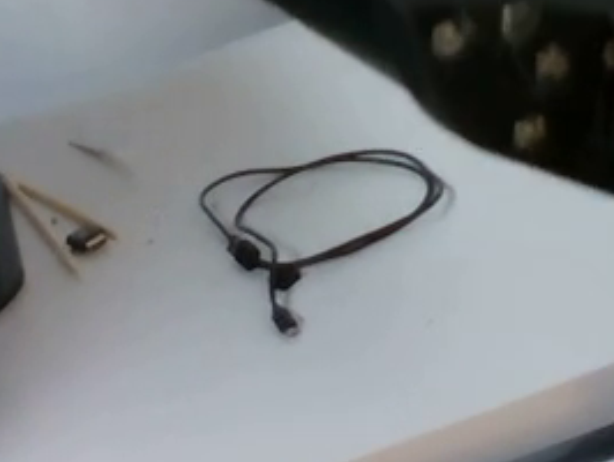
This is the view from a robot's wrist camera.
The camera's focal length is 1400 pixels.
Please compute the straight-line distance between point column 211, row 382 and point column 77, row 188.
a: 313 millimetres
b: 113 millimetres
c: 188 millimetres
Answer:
a: 313 millimetres
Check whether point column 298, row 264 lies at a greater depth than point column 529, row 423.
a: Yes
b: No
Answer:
a: Yes
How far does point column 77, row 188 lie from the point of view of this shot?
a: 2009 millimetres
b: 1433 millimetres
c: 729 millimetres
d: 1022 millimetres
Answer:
d: 1022 millimetres
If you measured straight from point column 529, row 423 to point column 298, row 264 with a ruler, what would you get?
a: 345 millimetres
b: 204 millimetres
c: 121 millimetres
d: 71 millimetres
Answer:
b: 204 millimetres
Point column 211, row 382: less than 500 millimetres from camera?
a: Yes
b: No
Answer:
b: No
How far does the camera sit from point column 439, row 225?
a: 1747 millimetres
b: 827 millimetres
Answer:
b: 827 millimetres
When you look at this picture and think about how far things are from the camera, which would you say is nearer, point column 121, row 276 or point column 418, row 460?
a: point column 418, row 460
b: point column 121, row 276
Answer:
a: point column 418, row 460
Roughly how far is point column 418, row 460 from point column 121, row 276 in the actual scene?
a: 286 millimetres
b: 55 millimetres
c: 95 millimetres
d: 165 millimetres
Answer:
a: 286 millimetres
